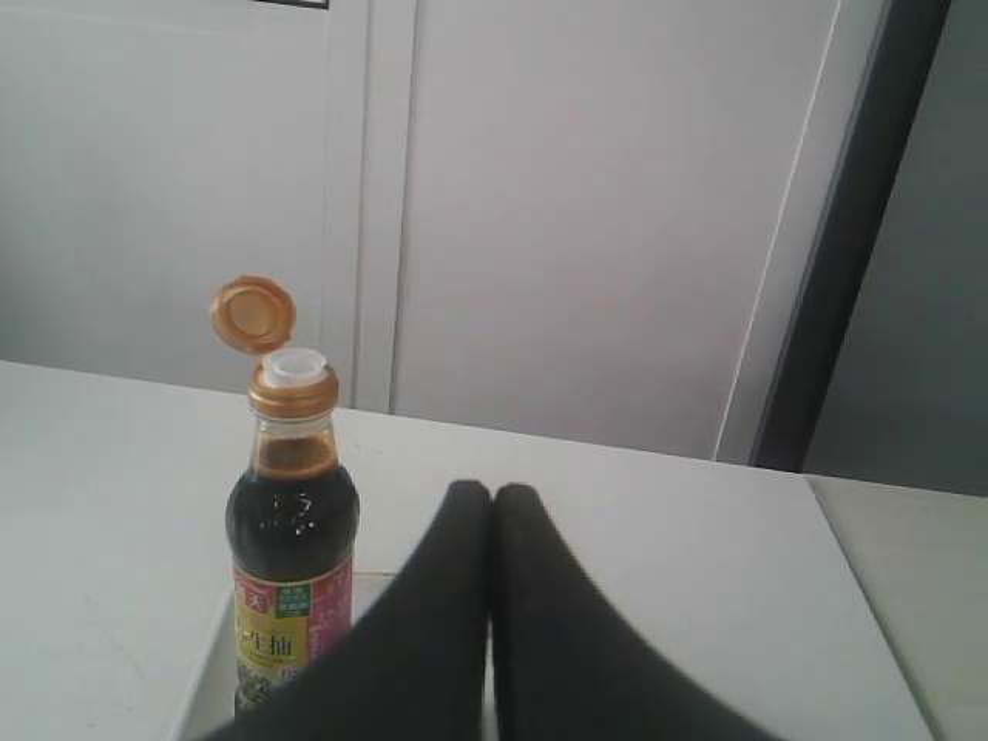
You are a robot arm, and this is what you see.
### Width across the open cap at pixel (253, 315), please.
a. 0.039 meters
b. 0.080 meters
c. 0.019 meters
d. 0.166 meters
a

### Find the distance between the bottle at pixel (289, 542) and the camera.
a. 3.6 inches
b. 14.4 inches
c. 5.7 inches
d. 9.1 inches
b

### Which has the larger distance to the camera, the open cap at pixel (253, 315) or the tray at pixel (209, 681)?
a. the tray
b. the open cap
a

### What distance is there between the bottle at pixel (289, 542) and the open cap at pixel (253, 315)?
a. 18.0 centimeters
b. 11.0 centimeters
b

